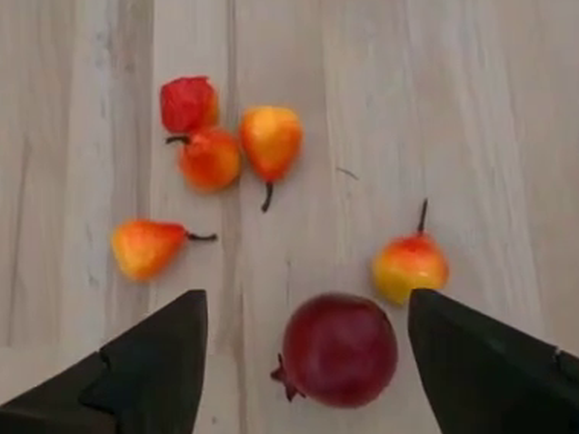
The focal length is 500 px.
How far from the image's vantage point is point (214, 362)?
235mm

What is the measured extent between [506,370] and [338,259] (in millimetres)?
170

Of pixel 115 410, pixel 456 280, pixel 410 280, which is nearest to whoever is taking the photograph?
pixel 115 410

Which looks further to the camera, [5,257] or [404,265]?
[5,257]

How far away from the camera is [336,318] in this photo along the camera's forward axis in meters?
0.198

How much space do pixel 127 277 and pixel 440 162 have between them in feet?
0.549

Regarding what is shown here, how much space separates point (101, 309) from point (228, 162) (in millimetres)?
97

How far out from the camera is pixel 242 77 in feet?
0.873

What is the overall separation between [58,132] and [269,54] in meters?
0.123

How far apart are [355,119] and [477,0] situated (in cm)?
9.4

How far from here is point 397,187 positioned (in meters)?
0.250

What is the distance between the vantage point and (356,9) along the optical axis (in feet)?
0.893

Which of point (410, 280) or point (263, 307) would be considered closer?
point (410, 280)

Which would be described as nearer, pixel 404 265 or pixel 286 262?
pixel 404 265

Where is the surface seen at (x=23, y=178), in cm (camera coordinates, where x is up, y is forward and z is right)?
(2.1, 25.9, -14.4)

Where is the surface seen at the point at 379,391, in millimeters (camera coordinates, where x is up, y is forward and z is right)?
(-70, 198, 36)

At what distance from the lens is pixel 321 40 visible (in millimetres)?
269

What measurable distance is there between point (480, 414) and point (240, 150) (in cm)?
19.5

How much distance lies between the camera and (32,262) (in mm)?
248

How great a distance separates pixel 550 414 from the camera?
64 mm

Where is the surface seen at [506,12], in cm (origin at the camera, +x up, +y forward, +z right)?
(10.7, 26.8, 11.4)

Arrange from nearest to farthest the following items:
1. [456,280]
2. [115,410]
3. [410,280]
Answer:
[115,410], [410,280], [456,280]

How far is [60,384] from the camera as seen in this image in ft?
0.204
